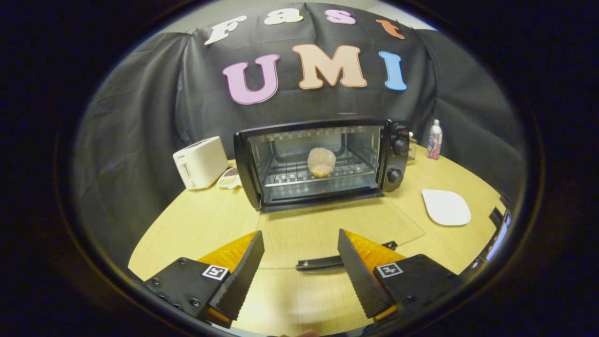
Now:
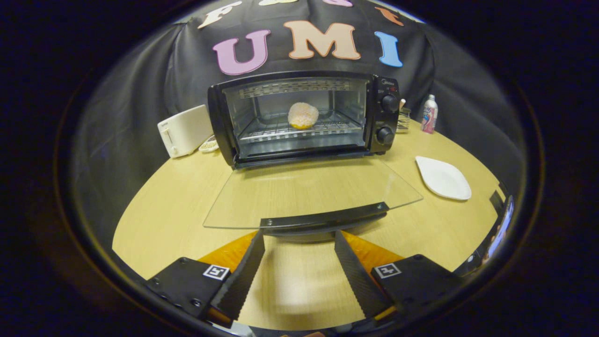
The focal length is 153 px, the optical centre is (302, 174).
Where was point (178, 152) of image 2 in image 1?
[195, 185]
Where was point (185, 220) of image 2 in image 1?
hidden
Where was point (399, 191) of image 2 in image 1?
[407, 228]
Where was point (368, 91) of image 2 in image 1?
[382, 137]
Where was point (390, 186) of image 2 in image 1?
[399, 224]
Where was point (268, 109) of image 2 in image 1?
[284, 148]
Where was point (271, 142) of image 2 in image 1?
[292, 187]
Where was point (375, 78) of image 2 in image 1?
[389, 123]
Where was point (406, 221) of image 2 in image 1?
[412, 253]
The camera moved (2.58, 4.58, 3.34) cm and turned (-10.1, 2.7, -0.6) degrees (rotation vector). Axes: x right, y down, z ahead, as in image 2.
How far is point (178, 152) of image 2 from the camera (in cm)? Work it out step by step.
Same point in image 1: (195, 185)
Lens distortion: too large to triangulate
Depth ≈ 38.9 cm
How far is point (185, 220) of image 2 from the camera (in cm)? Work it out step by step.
Same point in image 1: hidden, so can't triangulate
Depth ≈ 19.1 cm
